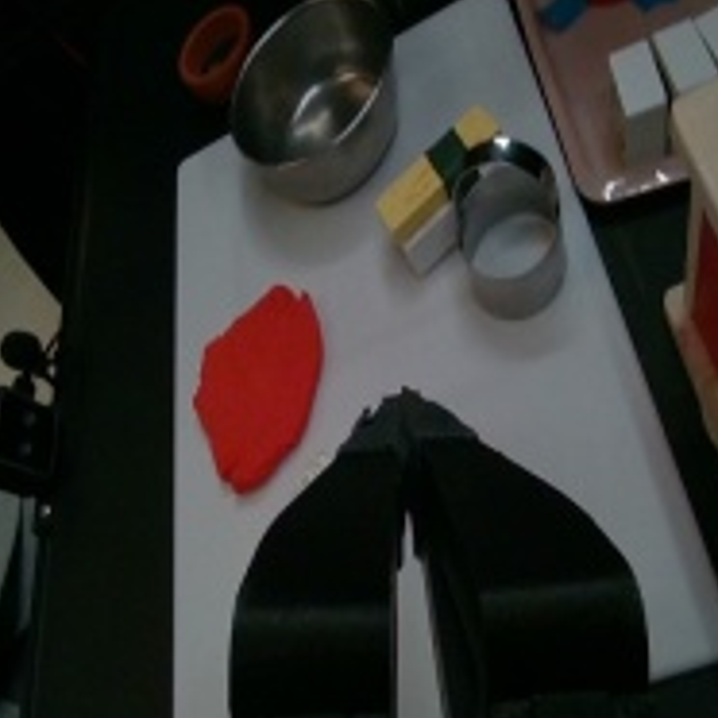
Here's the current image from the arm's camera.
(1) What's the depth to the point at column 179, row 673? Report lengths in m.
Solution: 0.331 metres
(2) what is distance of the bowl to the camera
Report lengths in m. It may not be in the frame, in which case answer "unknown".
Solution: 0.442 metres
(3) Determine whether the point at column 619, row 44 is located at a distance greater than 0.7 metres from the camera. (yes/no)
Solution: no
